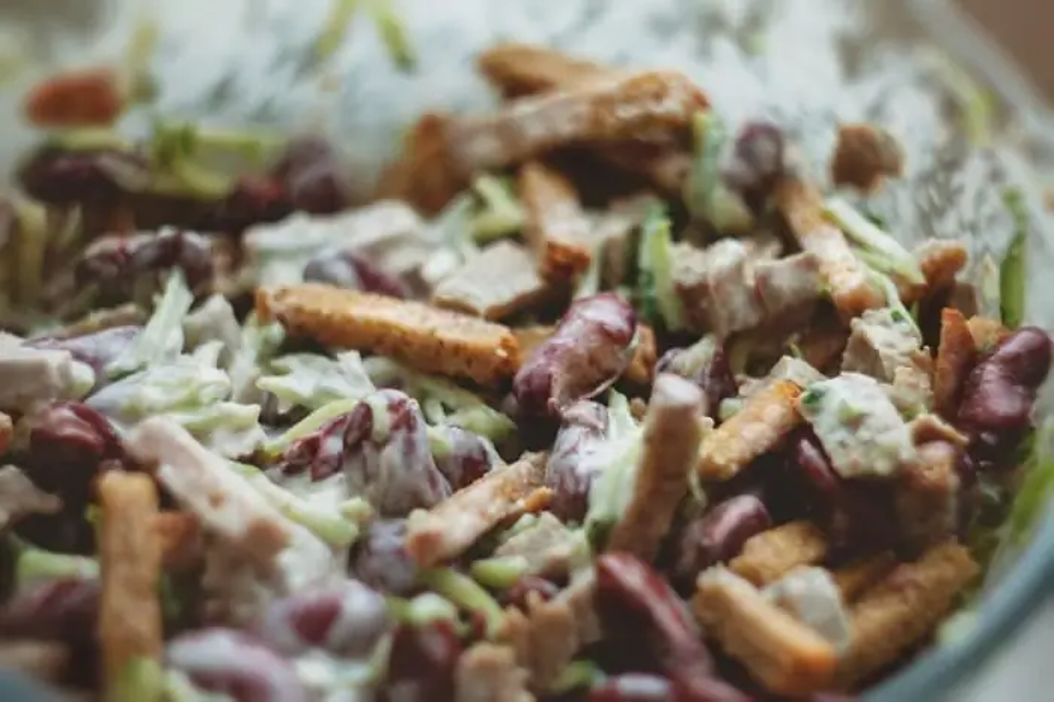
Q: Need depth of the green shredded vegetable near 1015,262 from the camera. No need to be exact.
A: Roughly 11 in
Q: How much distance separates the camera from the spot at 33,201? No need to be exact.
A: Roughly 12 in
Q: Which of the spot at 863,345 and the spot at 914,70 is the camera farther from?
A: The spot at 914,70
